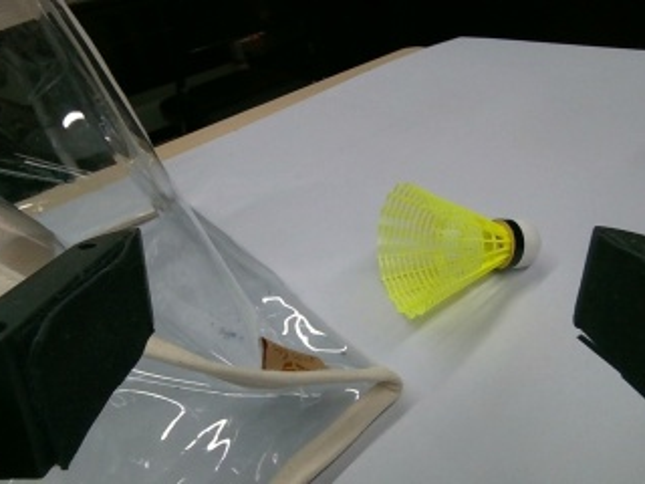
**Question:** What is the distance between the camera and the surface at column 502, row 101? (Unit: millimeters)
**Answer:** 420 millimetres

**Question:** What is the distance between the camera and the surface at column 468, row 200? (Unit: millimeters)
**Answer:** 292 millimetres

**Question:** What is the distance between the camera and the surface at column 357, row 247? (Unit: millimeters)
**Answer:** 267 millimetres

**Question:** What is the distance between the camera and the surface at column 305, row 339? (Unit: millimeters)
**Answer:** 214 millimetres

